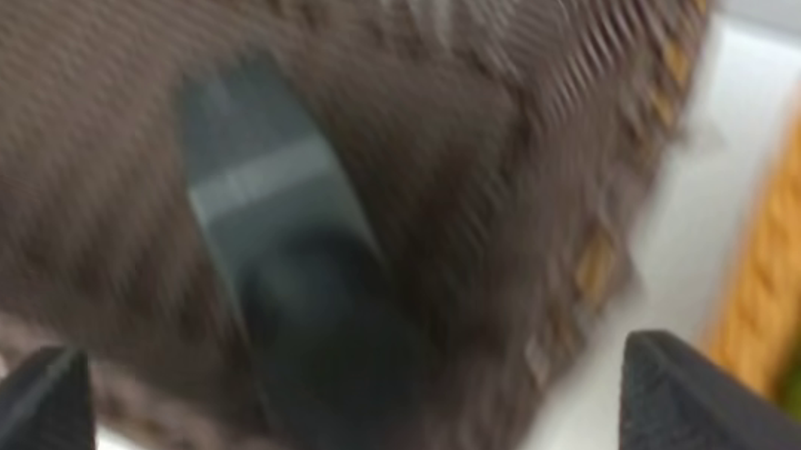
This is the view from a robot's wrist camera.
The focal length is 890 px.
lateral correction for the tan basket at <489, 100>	2.3 inches to the right.
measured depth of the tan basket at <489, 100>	13.0 inches.
